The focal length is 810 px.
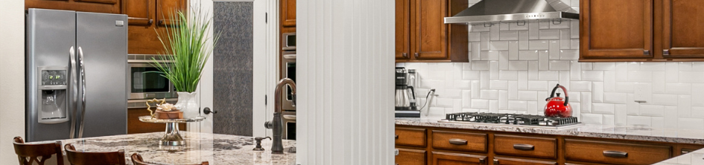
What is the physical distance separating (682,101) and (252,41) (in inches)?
123

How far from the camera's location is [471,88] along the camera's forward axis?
233 inches

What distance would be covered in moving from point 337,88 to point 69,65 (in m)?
3.03

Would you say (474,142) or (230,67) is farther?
(230,67)

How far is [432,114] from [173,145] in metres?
2.72

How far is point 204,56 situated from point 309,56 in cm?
333

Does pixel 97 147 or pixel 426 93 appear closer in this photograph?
pixel 97 147

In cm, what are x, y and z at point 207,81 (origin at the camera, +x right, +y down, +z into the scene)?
(-117, -1, 652)

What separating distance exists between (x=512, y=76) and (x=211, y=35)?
2.40 m

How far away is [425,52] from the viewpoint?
19.1 feet

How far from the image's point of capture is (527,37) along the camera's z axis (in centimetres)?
569

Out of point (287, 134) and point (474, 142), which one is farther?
point (287, 134)

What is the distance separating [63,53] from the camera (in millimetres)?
5285

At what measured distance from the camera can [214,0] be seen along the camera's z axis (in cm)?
653

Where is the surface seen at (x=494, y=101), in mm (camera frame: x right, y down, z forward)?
(969, 128, 5847)

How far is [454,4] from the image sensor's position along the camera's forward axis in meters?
5.76

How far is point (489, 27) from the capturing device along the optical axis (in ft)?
19.1

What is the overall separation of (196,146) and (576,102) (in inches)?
110

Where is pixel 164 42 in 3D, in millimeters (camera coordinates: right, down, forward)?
(-1474, -311, 6275)

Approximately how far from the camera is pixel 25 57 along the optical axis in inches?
203

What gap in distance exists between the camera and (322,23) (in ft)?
9.60

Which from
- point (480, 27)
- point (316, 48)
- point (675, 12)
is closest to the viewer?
point (316, 48)

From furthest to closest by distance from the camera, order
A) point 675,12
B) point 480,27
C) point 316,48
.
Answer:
1. point 480,27
2. point 675,12
3. point 316,48
